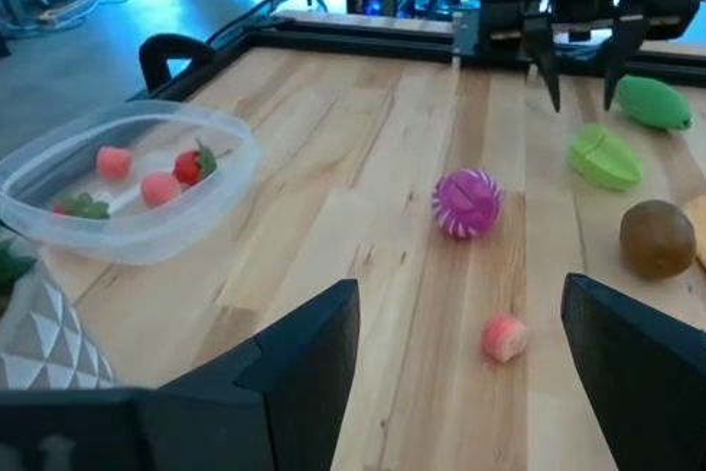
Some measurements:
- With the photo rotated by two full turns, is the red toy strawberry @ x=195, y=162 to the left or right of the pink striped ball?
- Left.
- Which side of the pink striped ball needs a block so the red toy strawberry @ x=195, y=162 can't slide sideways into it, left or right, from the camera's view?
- Left.
